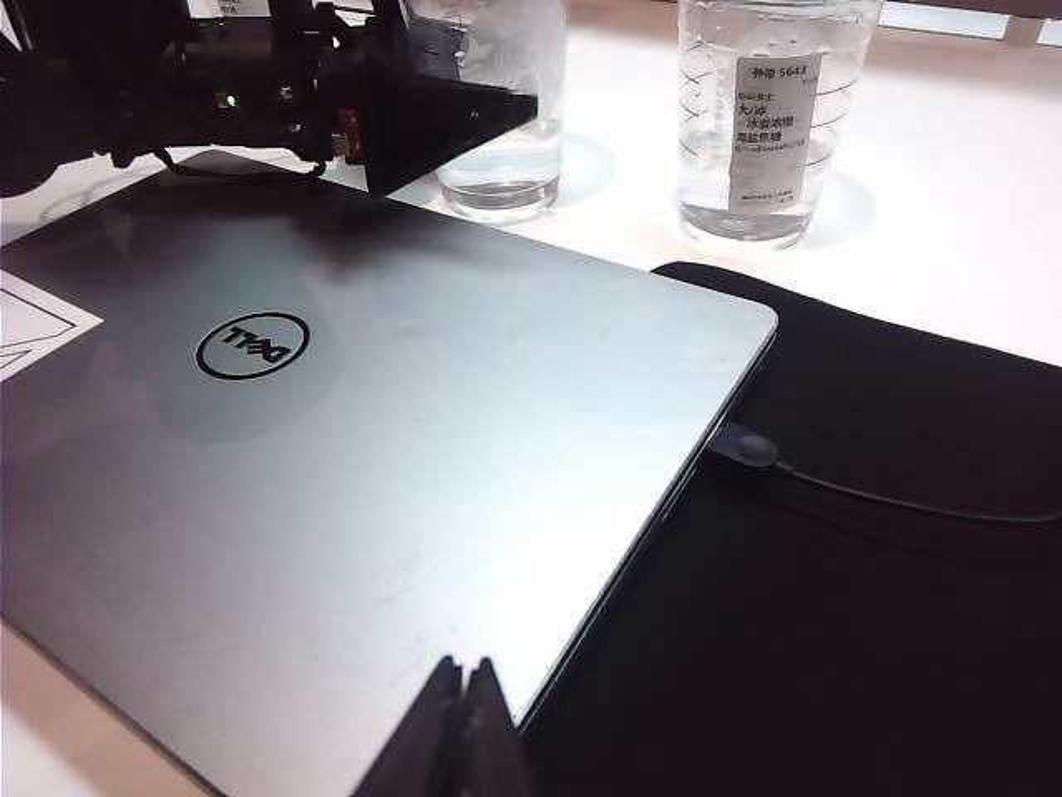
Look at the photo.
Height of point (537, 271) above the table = 1.0 inches.
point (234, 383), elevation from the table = 0.9 inches.
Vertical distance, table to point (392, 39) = 3.5 inches.
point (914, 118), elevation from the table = 0.0 inches.
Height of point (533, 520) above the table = 0.9 inches.
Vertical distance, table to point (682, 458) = 0.9 inches.
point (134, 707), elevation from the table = 0.8 inches.
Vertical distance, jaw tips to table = 3.9 inches.
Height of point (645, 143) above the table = 0.0 inches.
